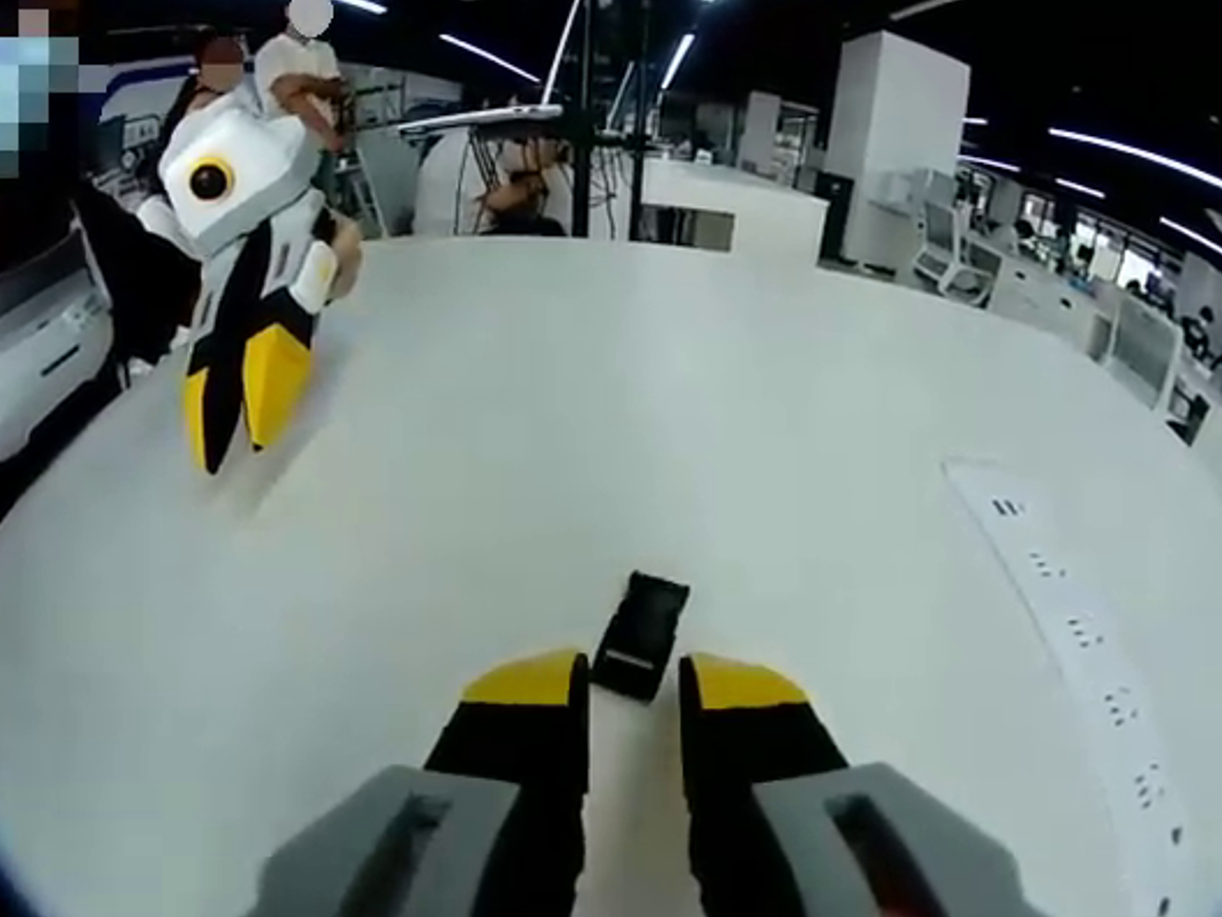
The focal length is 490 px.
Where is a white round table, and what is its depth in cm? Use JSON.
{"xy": [875, 424], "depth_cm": 27.6}
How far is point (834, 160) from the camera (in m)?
4.11
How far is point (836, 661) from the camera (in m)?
0.14
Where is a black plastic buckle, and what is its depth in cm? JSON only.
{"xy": [644, 637], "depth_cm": 13.5}
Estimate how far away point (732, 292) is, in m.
0.45
